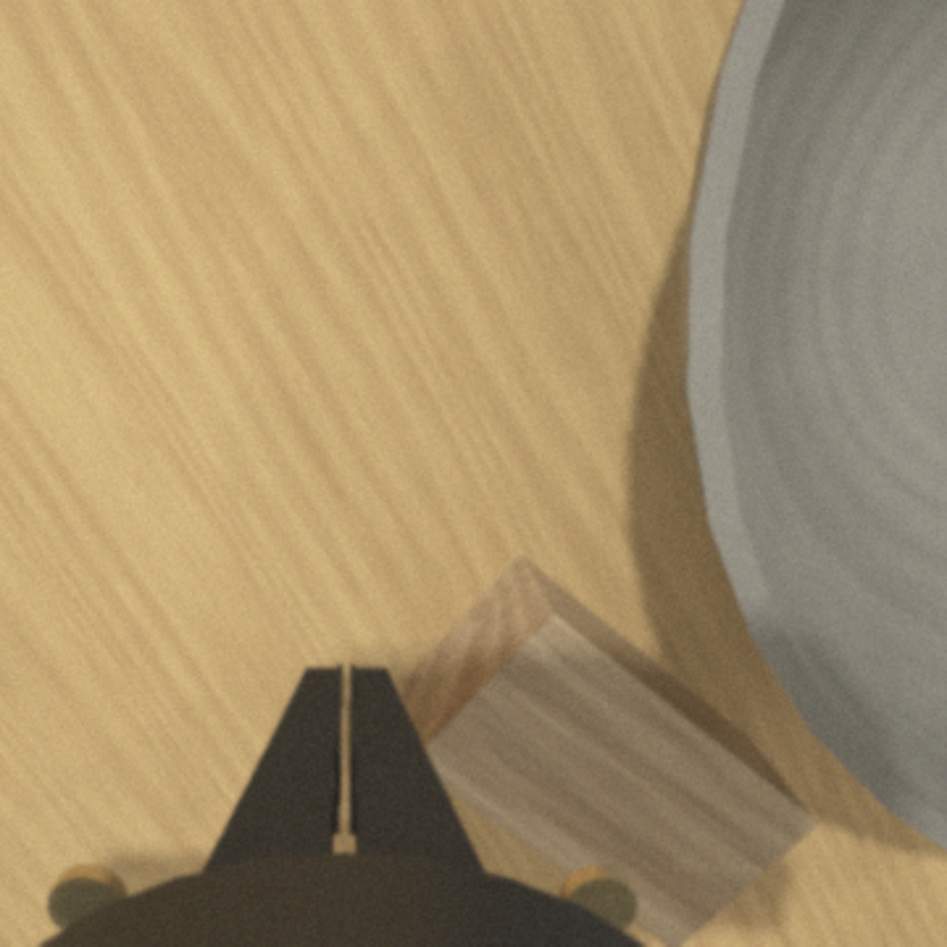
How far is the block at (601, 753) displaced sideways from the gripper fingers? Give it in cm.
3.6 centimetres to the right to line up with the block at (601, 753).
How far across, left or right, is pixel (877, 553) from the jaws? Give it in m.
It comes to 0.076 metres to the right.
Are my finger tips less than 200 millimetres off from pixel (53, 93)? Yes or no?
Yes
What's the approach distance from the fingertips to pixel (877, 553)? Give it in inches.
Roughly 0.2 inches.
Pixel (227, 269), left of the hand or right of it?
I'm going with left.
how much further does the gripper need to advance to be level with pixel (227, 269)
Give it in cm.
Pixel (227, 269): 2.0 centimetres.
